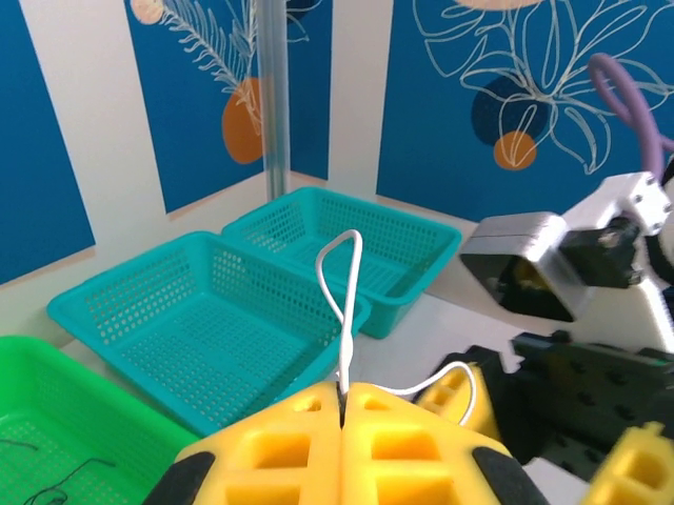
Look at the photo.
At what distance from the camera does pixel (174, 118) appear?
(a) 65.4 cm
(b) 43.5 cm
(a)
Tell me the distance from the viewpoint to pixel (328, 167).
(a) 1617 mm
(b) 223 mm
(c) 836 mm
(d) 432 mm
(c)
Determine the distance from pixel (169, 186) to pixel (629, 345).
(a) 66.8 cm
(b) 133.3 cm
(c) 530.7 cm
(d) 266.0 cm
(a)
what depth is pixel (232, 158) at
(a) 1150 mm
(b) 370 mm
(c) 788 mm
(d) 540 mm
(c)
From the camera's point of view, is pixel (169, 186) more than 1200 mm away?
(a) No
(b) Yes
(a)
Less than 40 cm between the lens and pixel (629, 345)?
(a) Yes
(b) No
(a)
